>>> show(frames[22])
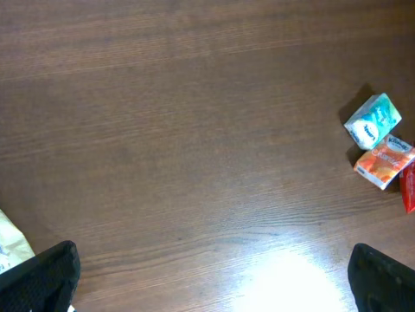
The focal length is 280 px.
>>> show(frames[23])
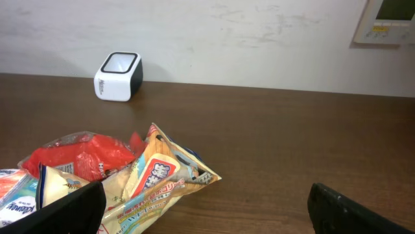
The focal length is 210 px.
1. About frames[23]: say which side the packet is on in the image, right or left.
left
